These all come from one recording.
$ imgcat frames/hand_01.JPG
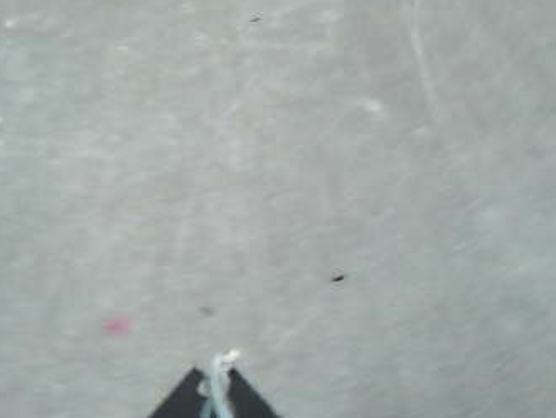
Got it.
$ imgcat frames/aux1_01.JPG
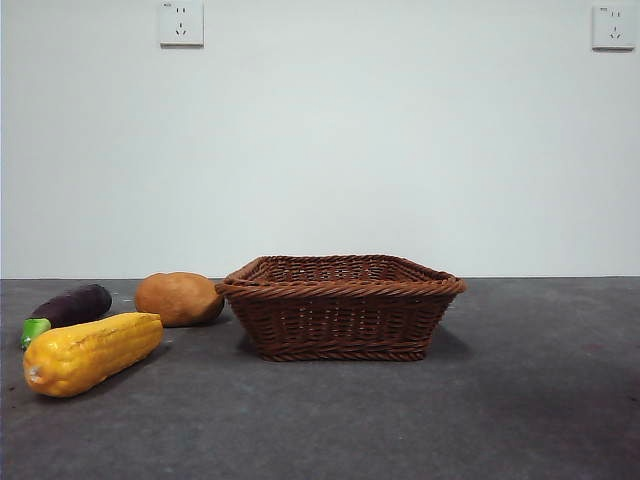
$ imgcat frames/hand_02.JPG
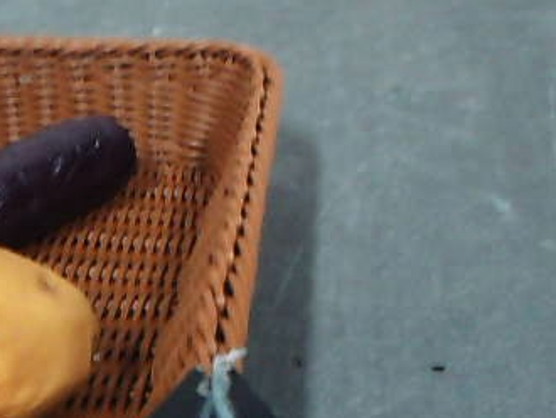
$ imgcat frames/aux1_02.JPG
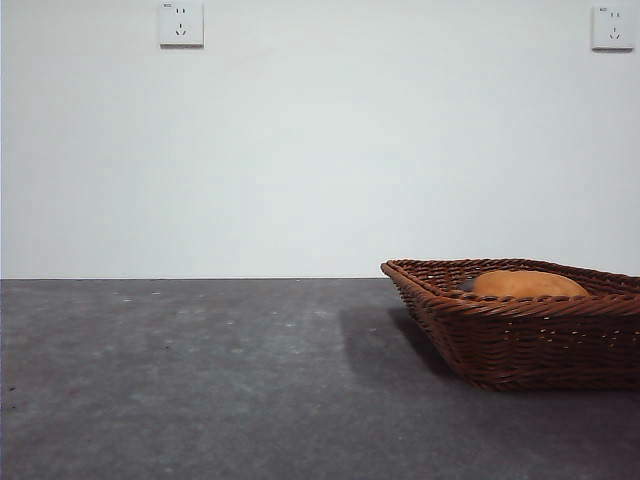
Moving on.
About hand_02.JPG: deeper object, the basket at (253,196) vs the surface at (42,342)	basket at (253,196)
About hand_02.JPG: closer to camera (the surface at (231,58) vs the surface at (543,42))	surface at (231,58)
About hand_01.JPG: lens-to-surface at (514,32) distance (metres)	0.42
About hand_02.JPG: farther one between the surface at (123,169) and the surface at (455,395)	surface at (123,169)
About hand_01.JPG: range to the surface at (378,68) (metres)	0.41
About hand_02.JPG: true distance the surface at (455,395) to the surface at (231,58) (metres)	0.18
